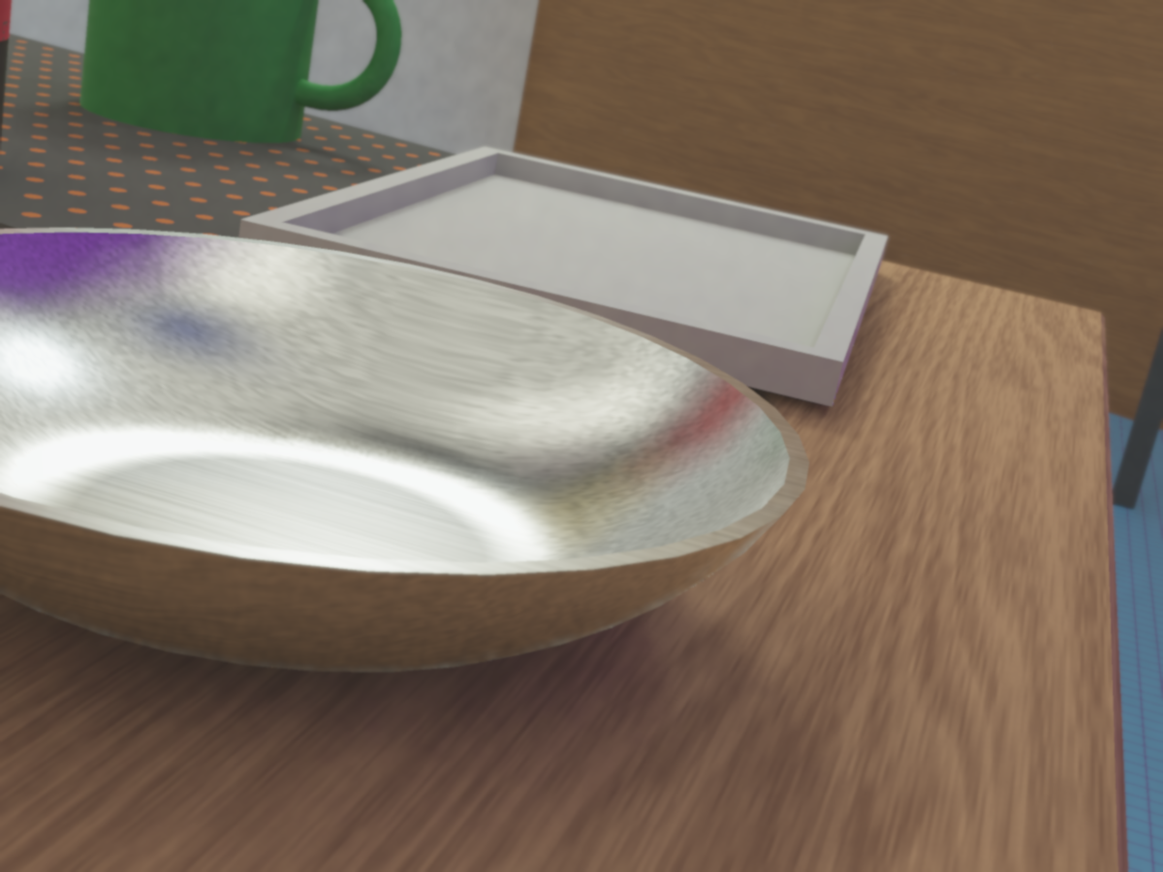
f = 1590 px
**Judge whether the bowl at column 353, row 455 lies more than 100 mm away from the camera. (Y/N)**
Y

**What's the distance to the tray at column 618, row 257 from the camera position?**
approximately 502 mm

**Camera distance of the spot at pixel column 7, row 337?**
approximately 271 mm

**Range to the spot at pixel column 1148, row 784?**
approximately 1990 mm

**Could you estimate how far the spot at pixel column 1003, row 52 is from the camera?**
approximately 3904 mm

**The spot at pixel column 320, row 462 — depth?**
approximately 282 mm

**Looking at this photo, what's the depth of the spot at pixel column 779, row 28?**
approximately 4261 mm

